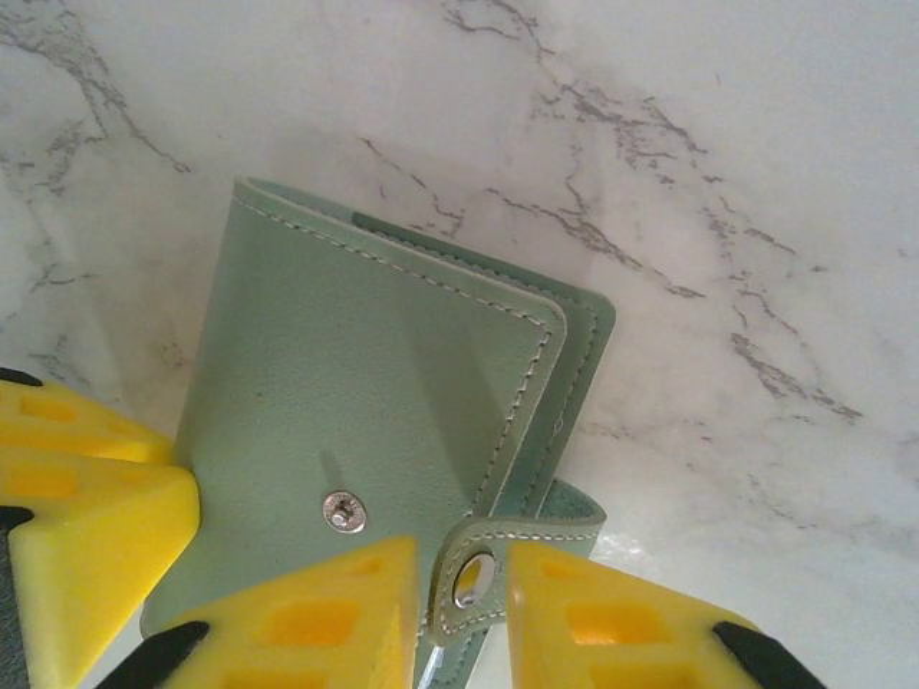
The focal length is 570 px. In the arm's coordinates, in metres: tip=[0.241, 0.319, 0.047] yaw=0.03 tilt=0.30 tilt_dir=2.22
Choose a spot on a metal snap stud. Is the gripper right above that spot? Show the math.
Metal snap stud: at (342, 510)
Going straight down, the gripper lands at: (462, 567)
Offset right in the image ~ -0.025 m
Offset up in the image ~ 0.004 m
Image right, in the arm's axes = (cos(yaw), sin(yaw)) = (cos(0.03), sin(0.03)) = (1.000, 0.030)
Image up, in the arm's axes = (-sin(yaw), cos(yaw)) = (-0.030, 1.000)
Move = offset right * image right + offset up * image up = -0.025 * (1.000, 0.030) + 0.004 * (-0.030, 1.000) = (-0.025, 0.003) m
Goal = tip + move = (0.241, 0.319) + (-0.025, 0.003) = (0.216, 0.322) m
Distance to move = sqrt((-0.025)**2 + 0.003**2) = 0.025 m
Lined up (within 0.02 m)? 0.025 >= 0.02, so no
